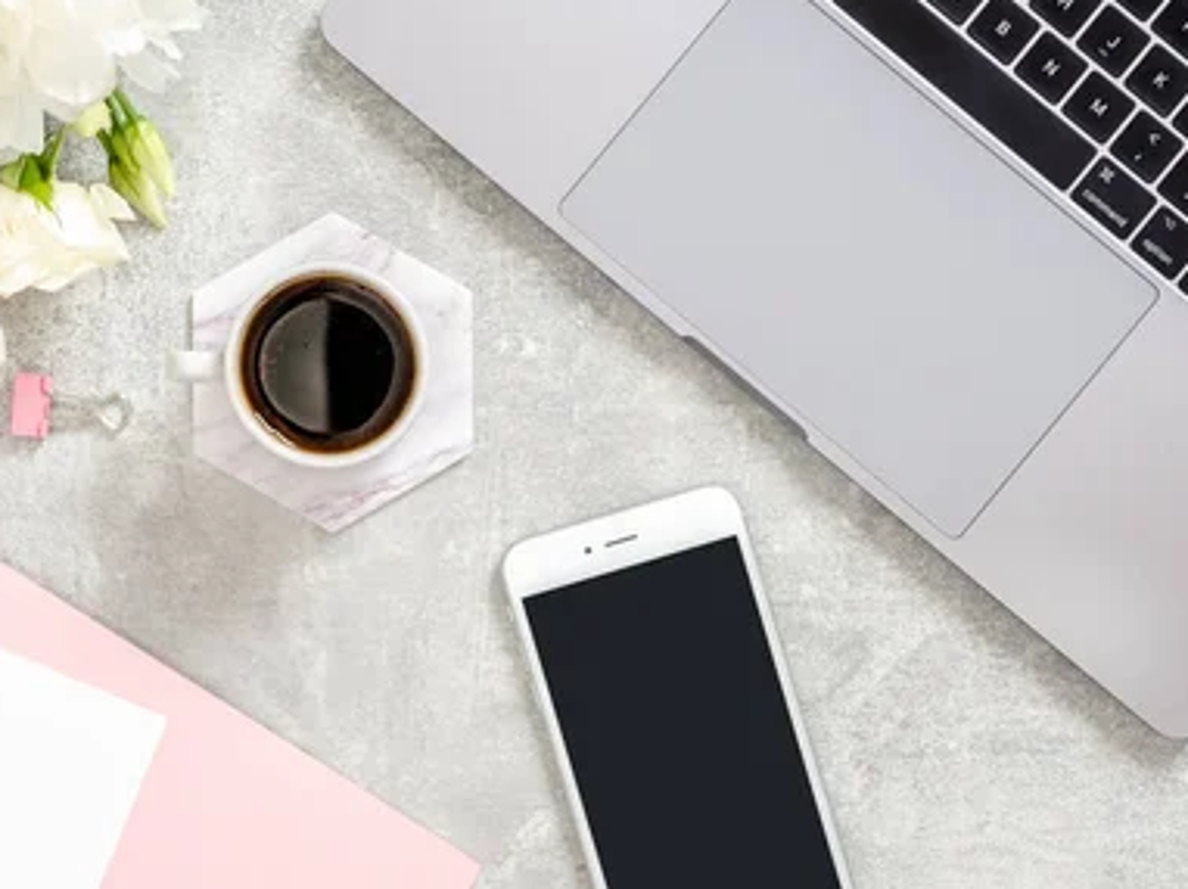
How far from the laptop key at <965, 76> is the laptop trackpad at <856, 256>?
Close to 63 mm.
Give me the range from the camera to the white coffee cup at <241, 349>.
Looks like 886 mm.
I'd like the distance from the camera to the laptop key at <965, 76>.
Maybe 866 mm.
In this picture, how far from the camera is the laptop trackpad at <856, 256>?
The camera is 879 mm from the laptop trackpad at <856, 256>.
Quick one: depth of the white rose at <38, 237>?
Approximately 852 mm.
Estimate how far the white rose at <38, 237> lies from the white coffee cup at <241, 349> in the physical scene.
~74 mm
What's the distance to the marble coaster at <421, 436> from the camera position?
Estimated at 916 mm.
